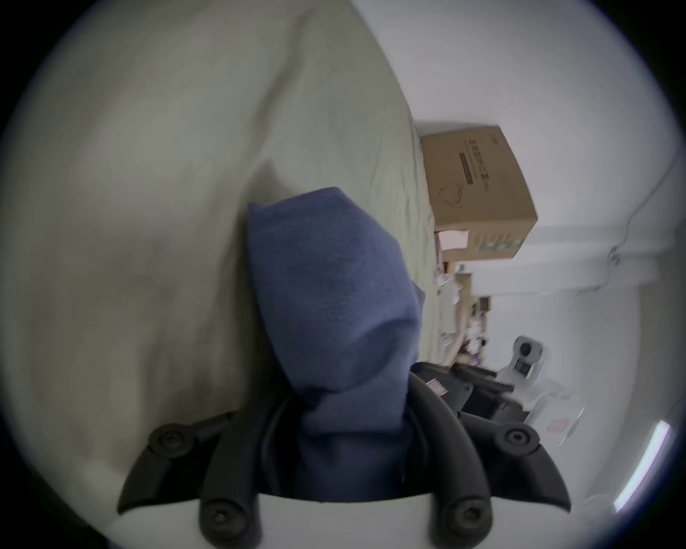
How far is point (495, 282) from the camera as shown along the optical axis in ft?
8.219

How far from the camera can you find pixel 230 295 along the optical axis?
0.074m

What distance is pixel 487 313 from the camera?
261.6cm

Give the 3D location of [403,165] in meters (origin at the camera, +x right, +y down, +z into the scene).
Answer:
(0.121, -0.219, 0.366)

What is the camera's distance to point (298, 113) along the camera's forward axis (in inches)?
4.12

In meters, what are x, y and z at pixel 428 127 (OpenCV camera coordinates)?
(0.470, -0.809, 0.882)

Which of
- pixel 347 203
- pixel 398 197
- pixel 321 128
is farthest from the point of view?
pixel 398 197

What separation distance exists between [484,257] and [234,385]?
136.1 cm

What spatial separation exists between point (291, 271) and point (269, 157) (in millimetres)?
61

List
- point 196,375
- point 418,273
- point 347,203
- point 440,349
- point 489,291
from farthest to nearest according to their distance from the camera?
1. point 489,291
2. point 440,349
3. point 418,273
4. point 347,203
5. point 196,375

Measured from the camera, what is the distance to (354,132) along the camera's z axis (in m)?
0.176

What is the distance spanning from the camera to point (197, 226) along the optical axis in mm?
61

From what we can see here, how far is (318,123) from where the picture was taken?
124 millimetres

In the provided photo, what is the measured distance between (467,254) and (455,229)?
1.128 ft

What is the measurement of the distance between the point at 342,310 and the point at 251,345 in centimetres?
4.5

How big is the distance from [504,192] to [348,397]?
102.1 centimetres

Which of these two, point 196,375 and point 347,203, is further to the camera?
point 347,203

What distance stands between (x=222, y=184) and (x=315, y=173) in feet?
0.221

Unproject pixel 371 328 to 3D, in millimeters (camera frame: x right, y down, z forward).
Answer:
(10, 20, 74)

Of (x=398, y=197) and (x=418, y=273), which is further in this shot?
(x=418, y=273)

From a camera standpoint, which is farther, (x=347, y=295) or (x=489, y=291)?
(x=489, y=291)

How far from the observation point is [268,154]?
0.088 metres

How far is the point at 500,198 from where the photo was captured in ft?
2.259
